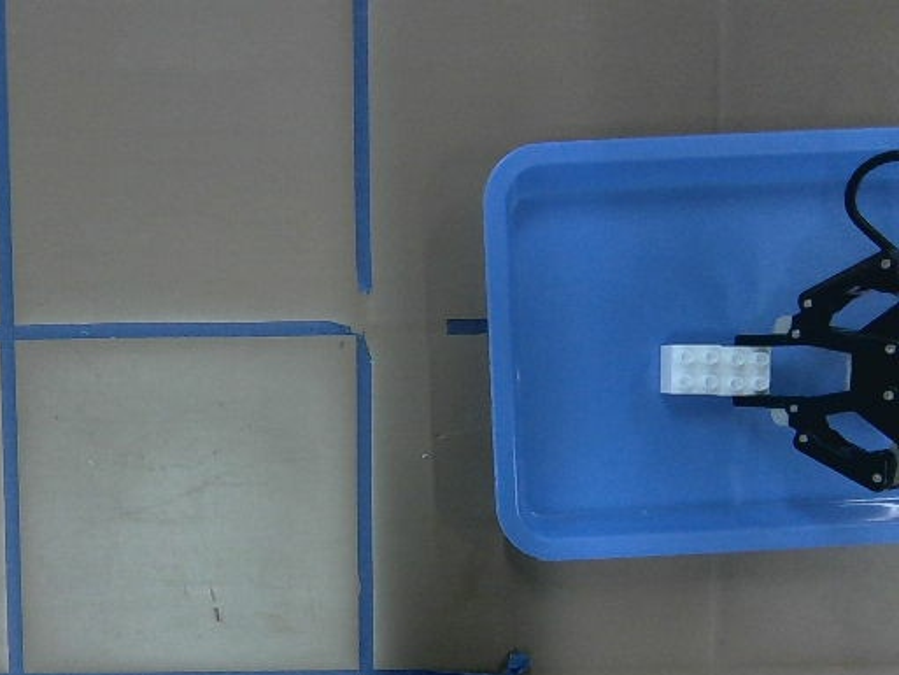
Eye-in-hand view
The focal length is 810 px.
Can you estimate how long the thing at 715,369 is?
68 mm

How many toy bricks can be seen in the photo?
Just one

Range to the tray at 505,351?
518 mm

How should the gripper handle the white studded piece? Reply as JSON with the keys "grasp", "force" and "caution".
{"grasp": "close the jaws on its two long, flat sides", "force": "light to moderate", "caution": "lift it clear of the rim before moving sideways"}

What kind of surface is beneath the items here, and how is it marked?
A flat brownish surface marked with blue tape

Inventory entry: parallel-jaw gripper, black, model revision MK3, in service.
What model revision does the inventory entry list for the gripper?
MK3

